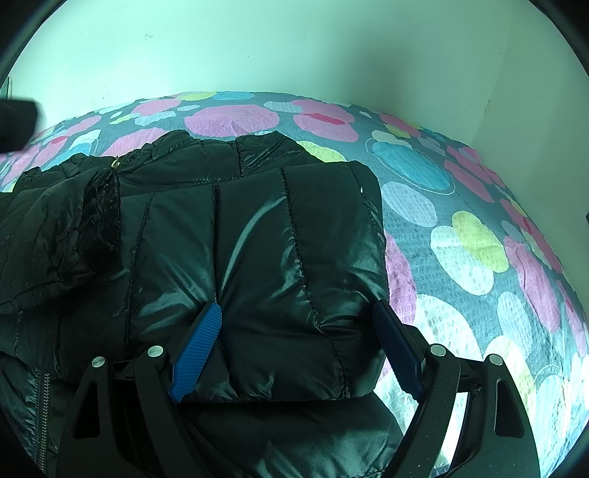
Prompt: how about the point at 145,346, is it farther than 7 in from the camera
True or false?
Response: False.

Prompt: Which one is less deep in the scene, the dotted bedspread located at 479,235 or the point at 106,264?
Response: Closer: the point at 106,264

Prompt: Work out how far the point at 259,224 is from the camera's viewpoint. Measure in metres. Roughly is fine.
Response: About 0.14 m from the camera.

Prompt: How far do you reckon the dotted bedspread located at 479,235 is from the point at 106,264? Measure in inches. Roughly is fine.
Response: Best guess: 14 in.

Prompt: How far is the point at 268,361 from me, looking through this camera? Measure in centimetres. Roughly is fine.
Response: Close to 9 cm.

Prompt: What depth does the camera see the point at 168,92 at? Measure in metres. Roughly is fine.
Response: 0.42 m, roughly.

